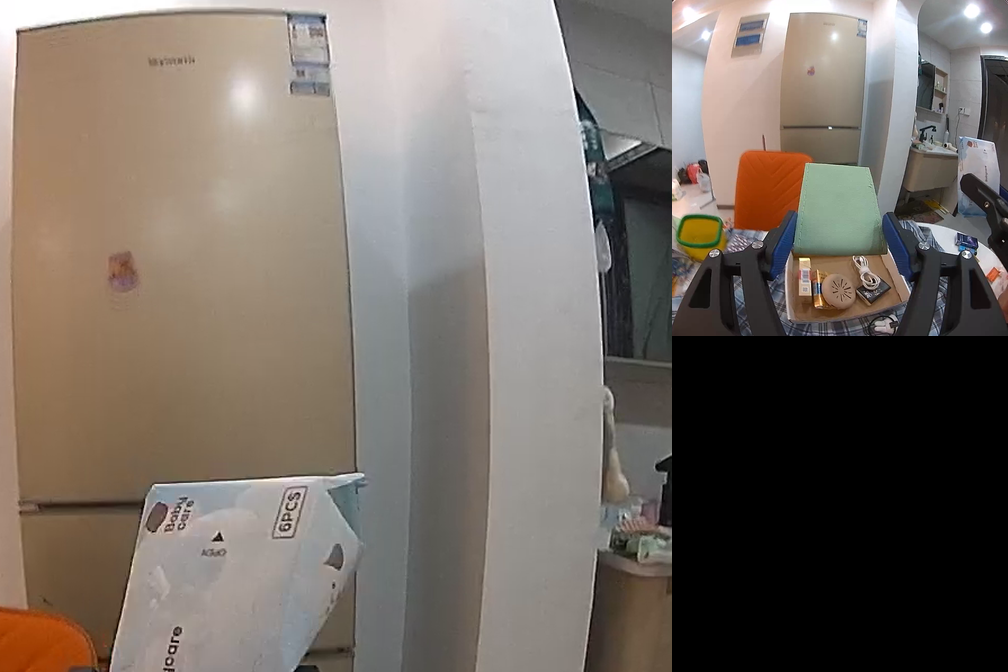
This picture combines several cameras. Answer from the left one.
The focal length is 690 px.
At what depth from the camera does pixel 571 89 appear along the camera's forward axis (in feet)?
4.178

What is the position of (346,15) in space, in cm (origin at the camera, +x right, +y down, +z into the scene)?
(6.4, -84.6, 168.2)

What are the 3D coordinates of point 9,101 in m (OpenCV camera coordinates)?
(-0.745, -0.611, 1.487)

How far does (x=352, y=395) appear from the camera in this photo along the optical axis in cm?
104.5

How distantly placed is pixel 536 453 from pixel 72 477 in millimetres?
775

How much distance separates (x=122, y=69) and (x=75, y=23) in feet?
0.427

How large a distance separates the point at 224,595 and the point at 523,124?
1.283 metres

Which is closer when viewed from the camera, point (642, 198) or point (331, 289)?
point (331, 289)

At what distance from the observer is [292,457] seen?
1014mm

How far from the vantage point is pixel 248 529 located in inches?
4.27

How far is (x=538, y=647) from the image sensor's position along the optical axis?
44.79 inches

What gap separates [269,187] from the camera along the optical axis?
105.8 cm

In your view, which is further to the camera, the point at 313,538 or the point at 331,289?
the point at 331,289

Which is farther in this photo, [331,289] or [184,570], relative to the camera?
[331,289]

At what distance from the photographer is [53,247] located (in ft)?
3.223

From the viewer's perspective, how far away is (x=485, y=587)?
3.709 feet

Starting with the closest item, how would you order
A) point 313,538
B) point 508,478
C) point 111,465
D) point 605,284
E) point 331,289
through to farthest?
point 313,538, point 111,465, point 331,289, point 508,478, point 605,284

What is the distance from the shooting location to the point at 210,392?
1.001 meters

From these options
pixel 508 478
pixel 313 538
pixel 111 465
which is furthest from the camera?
pixel 508 478

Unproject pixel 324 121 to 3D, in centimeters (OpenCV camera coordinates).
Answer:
(-0.6, -35.1, 109.1)

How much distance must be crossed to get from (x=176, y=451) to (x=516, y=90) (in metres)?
0.916

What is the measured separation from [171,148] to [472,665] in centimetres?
101.6

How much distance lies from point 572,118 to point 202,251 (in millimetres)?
773
